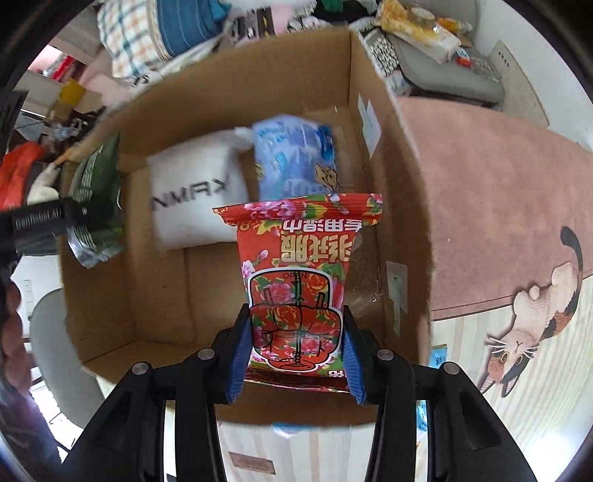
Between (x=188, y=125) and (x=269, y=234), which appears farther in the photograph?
(x=188, y=125)

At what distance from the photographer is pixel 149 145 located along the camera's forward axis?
192 mm

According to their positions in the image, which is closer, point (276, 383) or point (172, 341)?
point (276, 383)

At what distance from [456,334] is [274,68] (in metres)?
0.285

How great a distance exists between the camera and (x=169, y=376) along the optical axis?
2.60 inches

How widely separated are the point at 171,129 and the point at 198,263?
139 mm

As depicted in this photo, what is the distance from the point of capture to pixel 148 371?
0.203 ft

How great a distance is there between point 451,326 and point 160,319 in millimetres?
316

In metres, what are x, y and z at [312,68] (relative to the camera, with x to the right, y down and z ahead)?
(0.014, -0.138, 0.131)

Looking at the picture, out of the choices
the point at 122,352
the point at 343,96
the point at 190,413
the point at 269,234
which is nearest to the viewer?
the point at 190,413

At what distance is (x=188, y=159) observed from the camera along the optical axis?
16.4cm

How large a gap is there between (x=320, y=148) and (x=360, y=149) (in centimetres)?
4.0

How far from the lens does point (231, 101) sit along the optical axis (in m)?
0.160

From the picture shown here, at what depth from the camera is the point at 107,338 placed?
0.629 ft

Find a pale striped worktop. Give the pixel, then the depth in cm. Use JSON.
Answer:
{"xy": [463, 356], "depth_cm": 17.3}

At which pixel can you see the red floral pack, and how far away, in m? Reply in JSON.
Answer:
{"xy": [297, 267], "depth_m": 0.097}

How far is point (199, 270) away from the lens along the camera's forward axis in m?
0.215

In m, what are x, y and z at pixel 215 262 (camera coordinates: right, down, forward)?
(-0.076, 0.010, 0.211)

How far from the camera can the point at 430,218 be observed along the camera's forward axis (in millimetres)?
82
